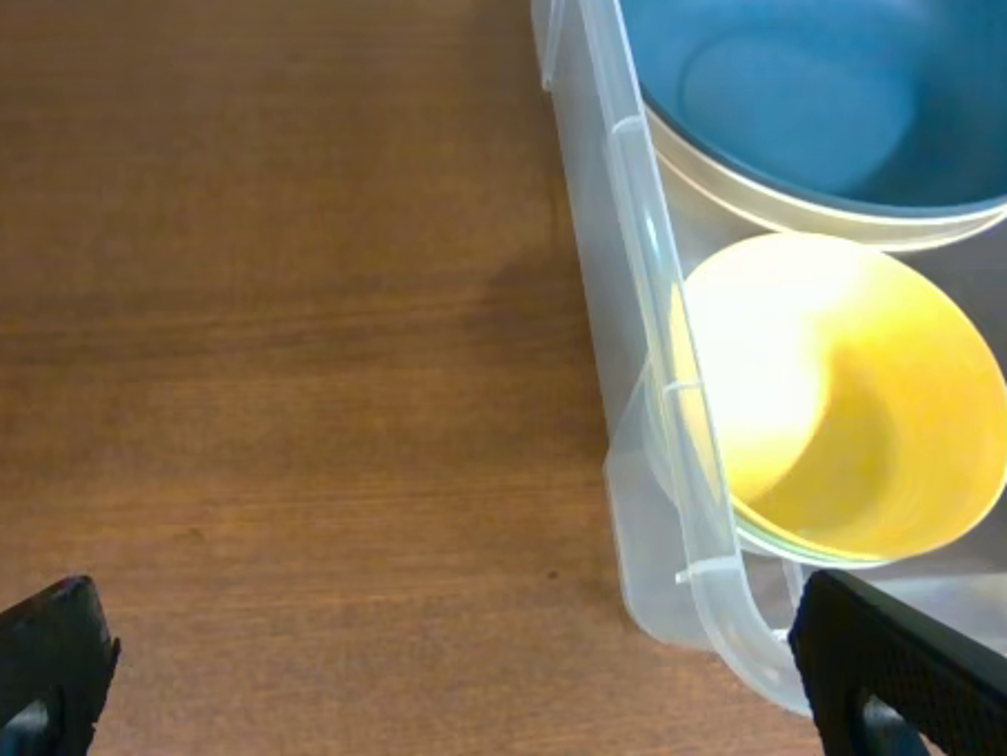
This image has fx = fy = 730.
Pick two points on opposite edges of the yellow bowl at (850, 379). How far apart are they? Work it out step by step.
True size ≈ 11.9 cm
Edges: (775, 233), (918, 551)
Size in pixels = √((918 − 775)² + (551 − 233)²) = 349 px
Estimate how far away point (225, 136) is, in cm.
36.7
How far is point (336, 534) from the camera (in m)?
0.288
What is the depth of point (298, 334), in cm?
32.3
